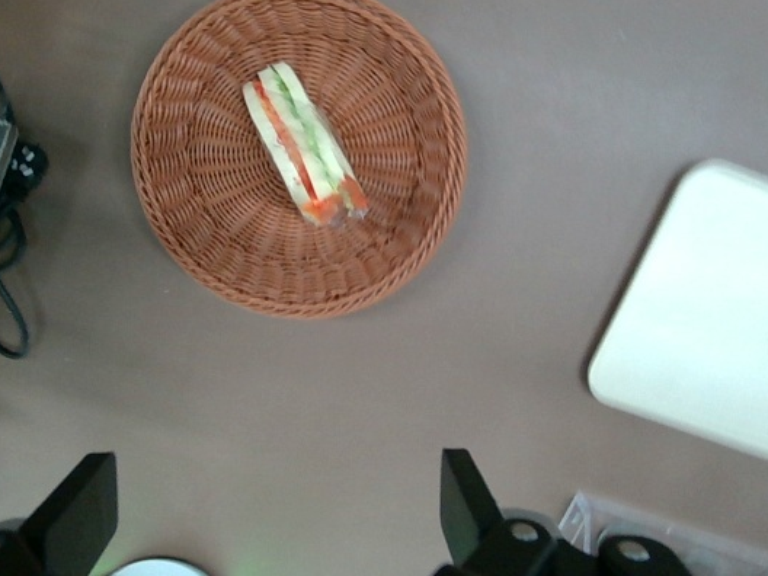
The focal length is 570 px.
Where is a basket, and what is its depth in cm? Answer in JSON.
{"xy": [220, 211], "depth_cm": 54.6}
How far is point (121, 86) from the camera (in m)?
0.536
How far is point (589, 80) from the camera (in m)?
0.528
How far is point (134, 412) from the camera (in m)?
0.619
